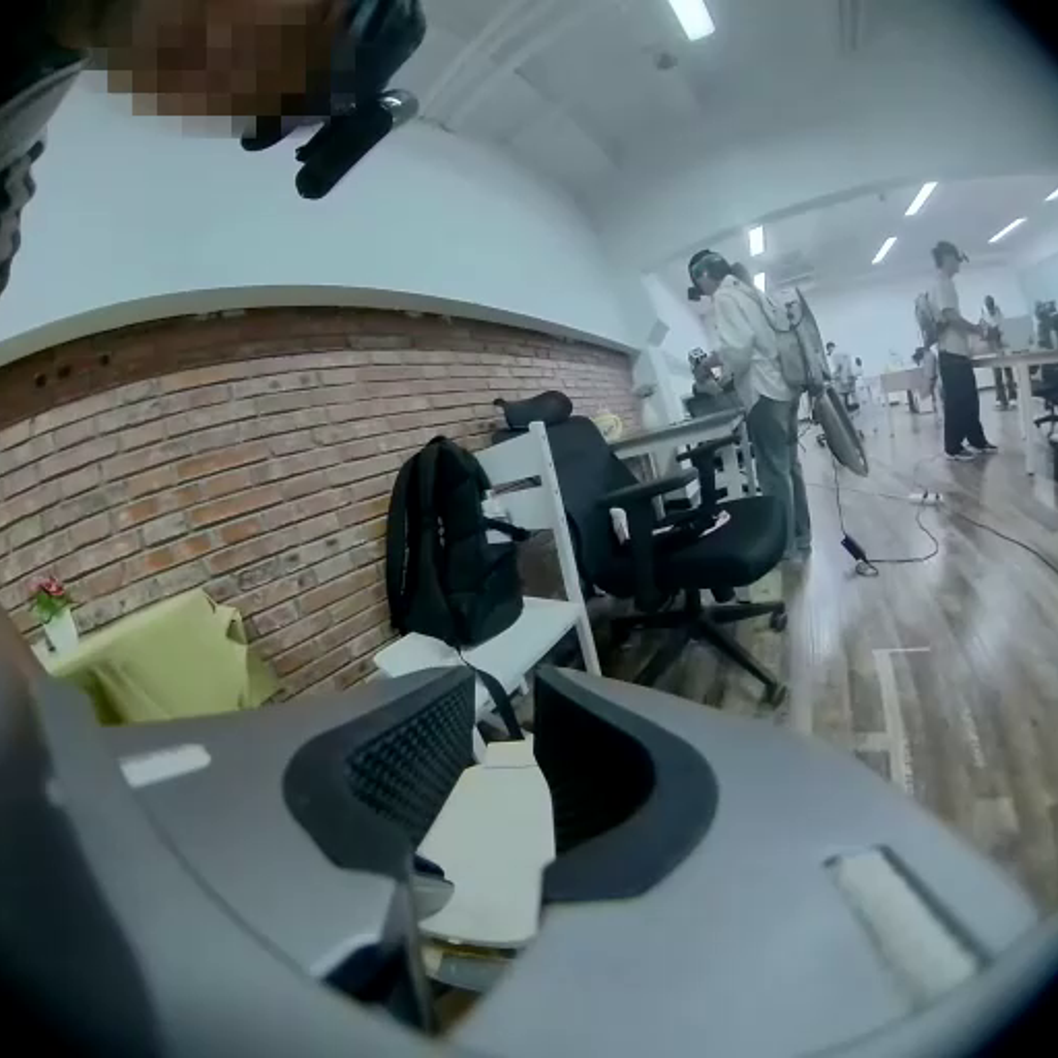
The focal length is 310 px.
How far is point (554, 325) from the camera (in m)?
1.430
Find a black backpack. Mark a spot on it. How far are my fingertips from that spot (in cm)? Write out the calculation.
Where the fingertips would meet: at (490, 664), depth ≈ 10.7 cm
Black backpack: at (455, 585), depth ≈ 69.2 cm
Ahead = object depth - fingertip depth = 69.2 - 10.7 = 58.5 cm
Right of the fingertips ≈ -11.6 cm
Down from the fingertips ≈ 10.1 cm
Straight-line distance = sqrt(ahead^2 + right^2 + down^2) = sqrt(58.5^2 + (-11.6)^2 + 10.1^2) = 60.5 cm
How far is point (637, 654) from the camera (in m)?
1.022
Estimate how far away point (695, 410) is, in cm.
235.5
